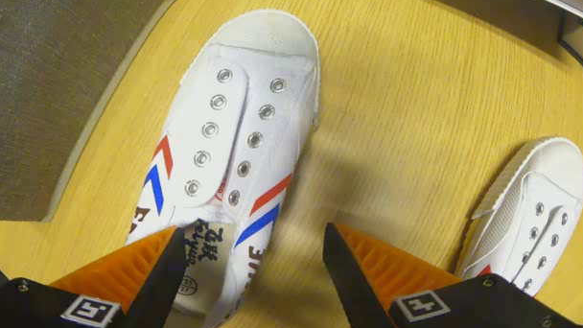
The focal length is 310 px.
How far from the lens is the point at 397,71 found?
21.2cm

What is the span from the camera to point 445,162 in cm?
20.2

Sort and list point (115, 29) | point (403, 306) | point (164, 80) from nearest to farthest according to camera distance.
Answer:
point (403, 306), point (115, 29), point (164, 80)

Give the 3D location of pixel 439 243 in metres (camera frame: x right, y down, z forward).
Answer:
(0.103, 0.067, 0.197)

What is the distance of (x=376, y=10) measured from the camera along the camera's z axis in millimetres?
218

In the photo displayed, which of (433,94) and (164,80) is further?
(164,80)

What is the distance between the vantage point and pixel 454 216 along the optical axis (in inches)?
7.75

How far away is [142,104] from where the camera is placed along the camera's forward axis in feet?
0.76

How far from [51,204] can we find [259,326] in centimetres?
21.0

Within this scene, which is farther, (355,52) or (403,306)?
(355,52)

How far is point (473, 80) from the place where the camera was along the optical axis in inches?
8.01

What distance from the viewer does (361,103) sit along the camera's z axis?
8.37 inches

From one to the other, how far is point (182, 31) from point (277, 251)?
218mm

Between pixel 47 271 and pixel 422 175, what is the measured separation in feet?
1.14

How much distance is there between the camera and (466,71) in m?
0.20

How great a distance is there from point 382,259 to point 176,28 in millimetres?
254

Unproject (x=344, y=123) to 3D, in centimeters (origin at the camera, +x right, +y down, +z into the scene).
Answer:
(3.7, -3.1, 21.3)

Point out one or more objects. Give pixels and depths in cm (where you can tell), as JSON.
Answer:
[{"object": "white canvas shoe", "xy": [230, 131]}, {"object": "round wooden table", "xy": [417, 65], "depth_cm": 21.0}, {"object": "grey fabric storage box", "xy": [13, 56], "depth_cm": 12.1}]
